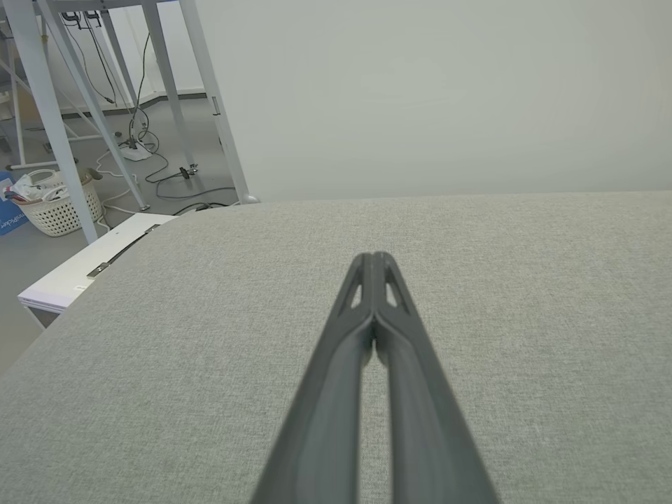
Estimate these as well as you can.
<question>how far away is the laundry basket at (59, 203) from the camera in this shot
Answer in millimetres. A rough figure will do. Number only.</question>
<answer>1220</answer>
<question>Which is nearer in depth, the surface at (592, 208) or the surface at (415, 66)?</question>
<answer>surface at (592, 208)</answer>
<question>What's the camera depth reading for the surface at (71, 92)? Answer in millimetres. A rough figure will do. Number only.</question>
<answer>2562</answer>
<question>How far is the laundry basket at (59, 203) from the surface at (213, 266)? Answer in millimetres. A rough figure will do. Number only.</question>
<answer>1195</answer>
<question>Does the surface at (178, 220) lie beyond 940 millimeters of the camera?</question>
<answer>no</answer>
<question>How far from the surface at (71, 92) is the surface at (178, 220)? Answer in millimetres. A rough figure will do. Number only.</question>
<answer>2920</answer>
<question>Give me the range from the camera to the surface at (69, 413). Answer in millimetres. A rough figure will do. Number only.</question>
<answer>259</answer>
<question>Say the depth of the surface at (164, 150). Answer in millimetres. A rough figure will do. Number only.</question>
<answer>1945</answer>
